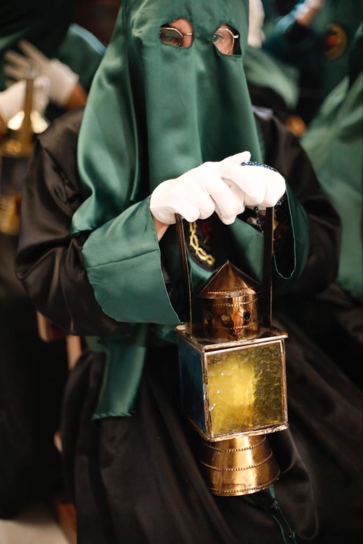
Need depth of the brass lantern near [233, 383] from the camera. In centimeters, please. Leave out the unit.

108

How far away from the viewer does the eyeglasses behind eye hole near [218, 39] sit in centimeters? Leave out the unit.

117

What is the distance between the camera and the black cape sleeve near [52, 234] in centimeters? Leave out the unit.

121

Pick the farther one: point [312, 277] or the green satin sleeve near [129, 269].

point [312, 277]

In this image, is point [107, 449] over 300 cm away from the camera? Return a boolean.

False

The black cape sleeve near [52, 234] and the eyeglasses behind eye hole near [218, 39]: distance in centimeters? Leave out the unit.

39

